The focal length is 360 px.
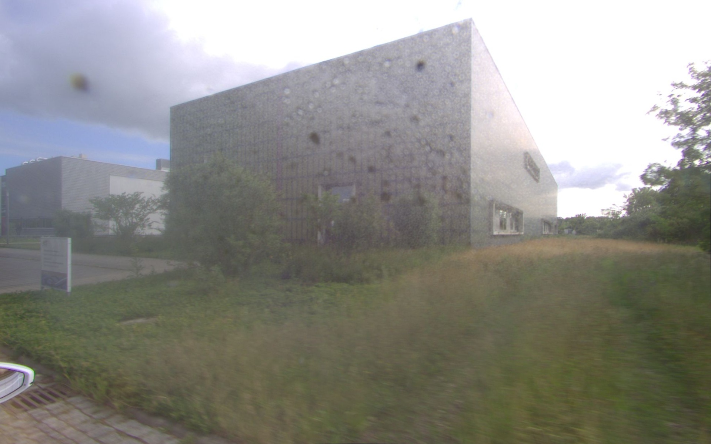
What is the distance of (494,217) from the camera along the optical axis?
19.4 meters

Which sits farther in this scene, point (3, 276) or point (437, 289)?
point (3, 276)

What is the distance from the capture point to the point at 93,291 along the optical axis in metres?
7.69

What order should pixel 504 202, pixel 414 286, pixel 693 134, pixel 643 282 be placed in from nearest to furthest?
1. pixel 414 286
2. pixel 643 282
3. pixel 693 134
4. pixel 504 202

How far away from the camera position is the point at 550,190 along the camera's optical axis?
184 feet

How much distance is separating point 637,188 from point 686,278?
6596 centimetres

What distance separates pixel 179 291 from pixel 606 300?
7990mm

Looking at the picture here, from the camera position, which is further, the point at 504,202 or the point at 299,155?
the point at 504,202

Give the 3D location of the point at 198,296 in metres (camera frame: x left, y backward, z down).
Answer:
(3.01, -6.95, 1.25)

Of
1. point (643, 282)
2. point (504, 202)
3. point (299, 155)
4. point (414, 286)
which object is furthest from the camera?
point (504, 202)

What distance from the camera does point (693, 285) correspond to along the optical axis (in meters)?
6.43

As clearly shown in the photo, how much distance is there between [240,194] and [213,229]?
111 cm

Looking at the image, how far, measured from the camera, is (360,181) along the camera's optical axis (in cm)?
1909

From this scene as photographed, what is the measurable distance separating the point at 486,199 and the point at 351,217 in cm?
1190

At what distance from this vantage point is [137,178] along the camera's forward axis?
45204 mm

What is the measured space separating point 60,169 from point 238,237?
41919 mm

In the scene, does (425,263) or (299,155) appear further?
(299,155)

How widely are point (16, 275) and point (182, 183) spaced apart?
22.4ft

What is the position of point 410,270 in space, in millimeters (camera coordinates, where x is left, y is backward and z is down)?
(-1322, -8864, 975)

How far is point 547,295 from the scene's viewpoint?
656 centimetres

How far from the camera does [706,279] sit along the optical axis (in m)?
6.19

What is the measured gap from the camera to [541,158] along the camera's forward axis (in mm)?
43566

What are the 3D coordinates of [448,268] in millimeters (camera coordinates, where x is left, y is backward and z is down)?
(-2544, -9982, 1034)
